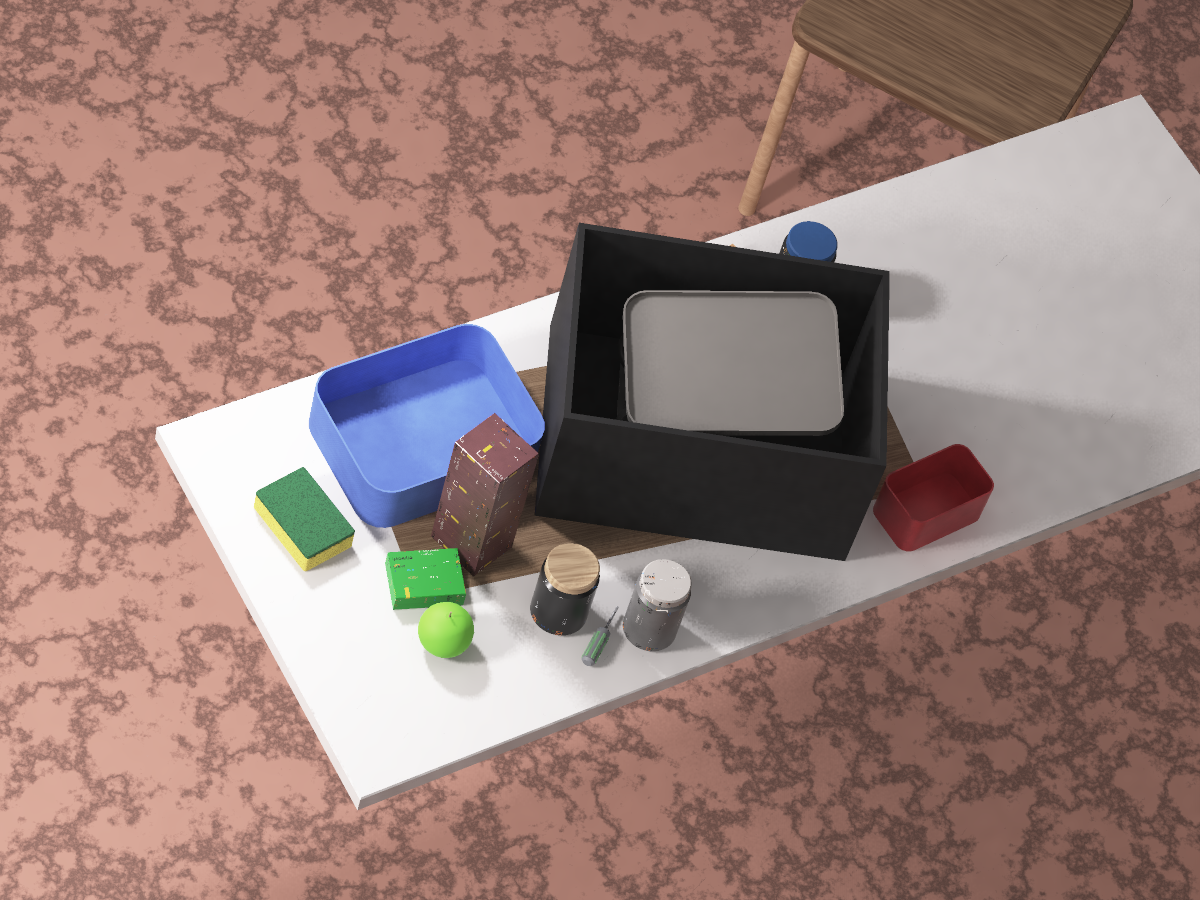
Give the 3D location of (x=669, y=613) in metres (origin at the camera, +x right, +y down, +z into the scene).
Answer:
(0.084, 0.198, 4.383)

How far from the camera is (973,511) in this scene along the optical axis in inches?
181.98

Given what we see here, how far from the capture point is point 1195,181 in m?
5.049

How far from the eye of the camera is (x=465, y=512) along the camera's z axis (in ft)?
14.441

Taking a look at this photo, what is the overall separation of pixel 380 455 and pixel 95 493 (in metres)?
1.017

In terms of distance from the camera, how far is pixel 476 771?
5291mm

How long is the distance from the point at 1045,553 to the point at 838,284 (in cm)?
122.3

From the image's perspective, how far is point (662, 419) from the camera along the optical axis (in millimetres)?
4461

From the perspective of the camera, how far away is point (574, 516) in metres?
4.540

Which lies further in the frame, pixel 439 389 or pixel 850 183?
pixel 850 183

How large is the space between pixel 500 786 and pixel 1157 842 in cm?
99.8

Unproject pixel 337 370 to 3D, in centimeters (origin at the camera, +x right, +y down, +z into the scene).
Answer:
(-32.8, -9.9, 452.4)

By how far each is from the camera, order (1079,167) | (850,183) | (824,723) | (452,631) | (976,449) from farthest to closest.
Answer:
1. (850,183)
2. (824,723)
3. (1079,167)
4. (976,449)
5. (452,631)

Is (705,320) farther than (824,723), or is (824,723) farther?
(824,723)

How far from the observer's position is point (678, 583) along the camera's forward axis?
14.379ft

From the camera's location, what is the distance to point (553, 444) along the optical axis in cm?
443.7

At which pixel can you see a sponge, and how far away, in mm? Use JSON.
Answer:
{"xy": [304, 519], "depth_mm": 4437}

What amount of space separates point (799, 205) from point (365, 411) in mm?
1586

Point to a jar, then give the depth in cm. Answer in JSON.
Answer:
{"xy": [657, 605], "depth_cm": 437.4}
